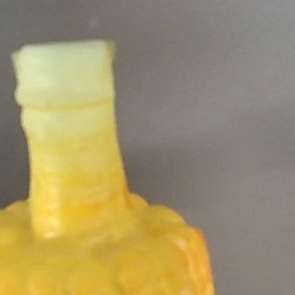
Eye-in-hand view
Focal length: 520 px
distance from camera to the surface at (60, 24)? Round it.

23cm

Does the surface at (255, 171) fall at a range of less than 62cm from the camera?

Yes

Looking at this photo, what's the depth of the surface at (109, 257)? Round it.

9cm

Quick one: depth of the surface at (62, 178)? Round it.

10cm

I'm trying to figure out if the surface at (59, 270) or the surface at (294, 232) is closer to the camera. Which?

The surface at (59, 270)

